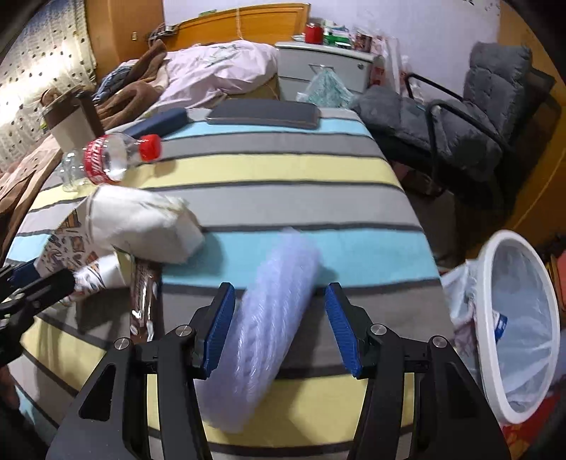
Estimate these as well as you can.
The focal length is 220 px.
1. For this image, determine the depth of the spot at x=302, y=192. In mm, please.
183 mm
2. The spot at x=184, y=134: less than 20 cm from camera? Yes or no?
no
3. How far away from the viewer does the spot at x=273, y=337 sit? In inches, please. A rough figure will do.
4 in
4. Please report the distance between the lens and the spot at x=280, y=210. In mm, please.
171 mm
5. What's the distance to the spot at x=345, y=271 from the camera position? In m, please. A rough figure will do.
0.14 m
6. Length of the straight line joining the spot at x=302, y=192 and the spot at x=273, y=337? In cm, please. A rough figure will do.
12 cm
